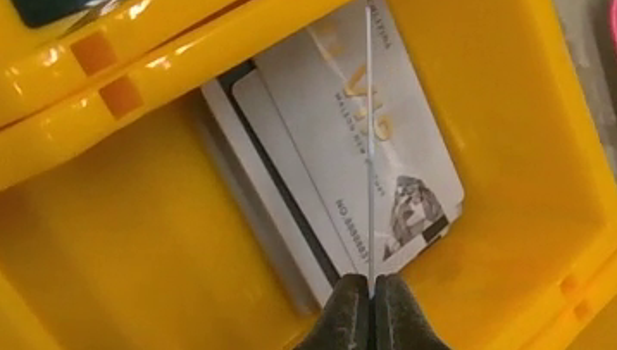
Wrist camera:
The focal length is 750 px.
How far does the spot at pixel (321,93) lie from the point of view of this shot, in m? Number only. 0.240
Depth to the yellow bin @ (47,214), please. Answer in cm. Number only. 21.8
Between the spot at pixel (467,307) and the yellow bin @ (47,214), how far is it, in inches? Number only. 5.0
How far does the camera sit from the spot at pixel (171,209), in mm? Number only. 237
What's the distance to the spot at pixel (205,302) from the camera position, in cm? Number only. 24.3
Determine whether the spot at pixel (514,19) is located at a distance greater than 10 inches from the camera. Nope.
